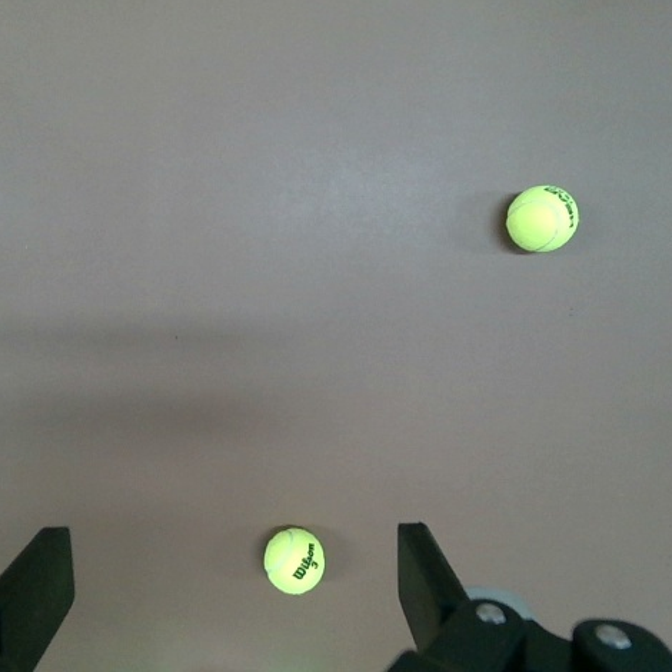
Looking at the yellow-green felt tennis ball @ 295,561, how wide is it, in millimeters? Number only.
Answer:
66
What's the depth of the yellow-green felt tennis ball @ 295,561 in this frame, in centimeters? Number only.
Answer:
59.5
